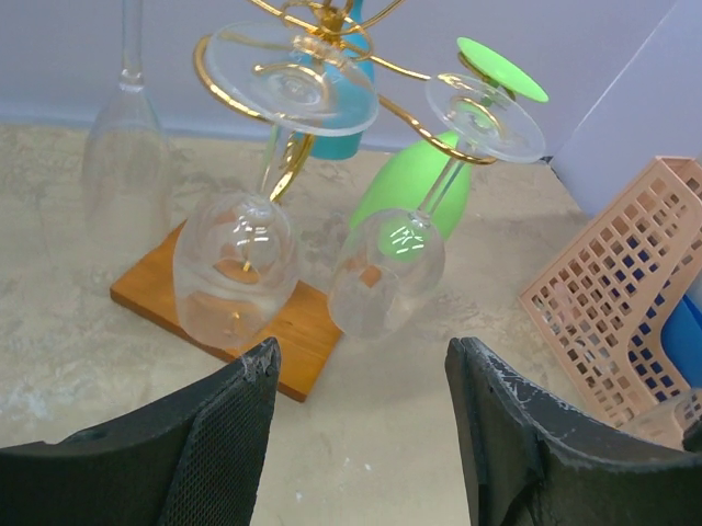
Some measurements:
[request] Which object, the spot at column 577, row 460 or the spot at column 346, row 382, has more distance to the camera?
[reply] spot at column 346, row 382
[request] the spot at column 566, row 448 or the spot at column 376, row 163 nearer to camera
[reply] spot at column 566, row 448
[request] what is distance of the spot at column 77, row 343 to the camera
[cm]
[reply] 44.0
